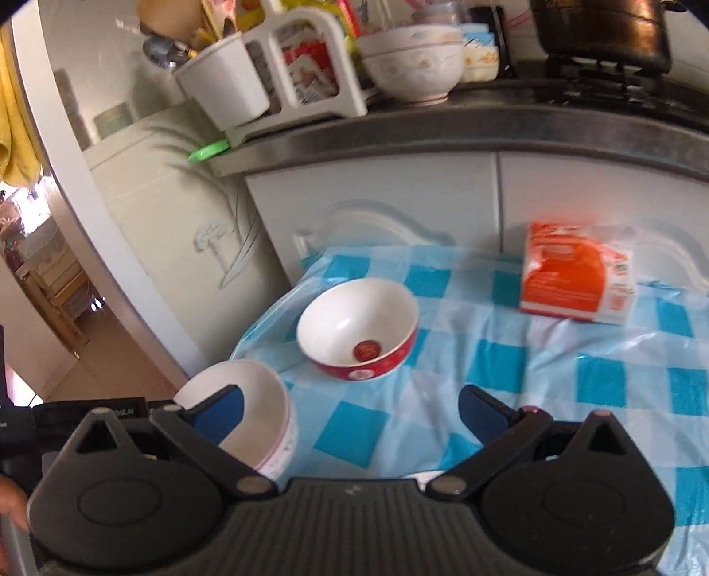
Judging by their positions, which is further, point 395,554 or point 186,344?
point 186,344

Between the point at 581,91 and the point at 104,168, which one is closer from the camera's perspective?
the point at 581,91

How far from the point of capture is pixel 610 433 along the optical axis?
0.064 meters

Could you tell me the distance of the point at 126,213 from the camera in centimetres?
42.9

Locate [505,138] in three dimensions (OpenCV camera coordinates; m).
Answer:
(0.156, -0.175, 0.278)

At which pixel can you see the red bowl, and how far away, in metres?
[359,328], 0.349 metres

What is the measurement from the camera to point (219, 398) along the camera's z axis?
0.366 feet

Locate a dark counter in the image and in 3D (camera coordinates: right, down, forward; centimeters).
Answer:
(443, 129), at (9.6, -19.2, 30.3)

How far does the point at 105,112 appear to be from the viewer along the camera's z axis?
0.341 m

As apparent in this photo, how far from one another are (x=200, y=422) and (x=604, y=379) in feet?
1.047

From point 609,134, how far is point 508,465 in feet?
1.083

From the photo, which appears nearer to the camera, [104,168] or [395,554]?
[395,554]

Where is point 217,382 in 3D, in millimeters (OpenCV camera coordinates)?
(-129, 69, 293)

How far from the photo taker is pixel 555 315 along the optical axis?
0.301 m

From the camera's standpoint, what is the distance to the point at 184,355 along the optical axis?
0.535 m

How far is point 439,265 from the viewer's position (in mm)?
415

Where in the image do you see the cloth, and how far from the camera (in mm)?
(532,355), 284 mm

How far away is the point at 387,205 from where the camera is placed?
0.431 m

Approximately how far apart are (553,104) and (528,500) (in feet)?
1.121

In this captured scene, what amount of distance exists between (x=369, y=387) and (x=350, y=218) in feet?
0.878
